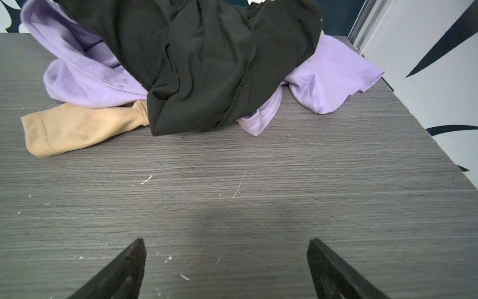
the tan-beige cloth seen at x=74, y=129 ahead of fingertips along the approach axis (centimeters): 11.6
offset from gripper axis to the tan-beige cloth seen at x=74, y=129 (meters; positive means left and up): [+0.168, +0.024]
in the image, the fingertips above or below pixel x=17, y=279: above
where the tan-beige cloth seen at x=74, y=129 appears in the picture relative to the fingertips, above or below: above
